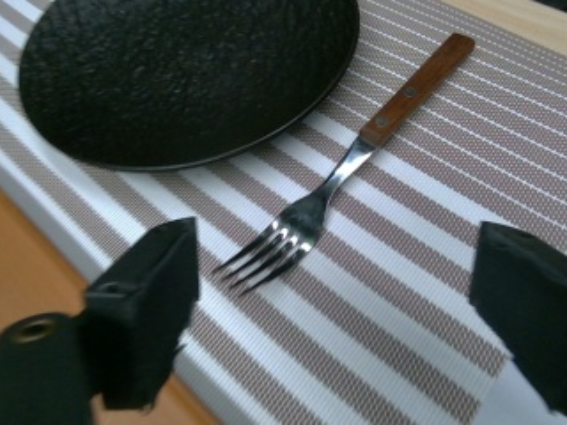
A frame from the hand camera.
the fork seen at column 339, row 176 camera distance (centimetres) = 20.2
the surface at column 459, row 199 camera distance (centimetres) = 19.2
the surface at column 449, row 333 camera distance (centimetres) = 16.4
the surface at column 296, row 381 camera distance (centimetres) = 16.3
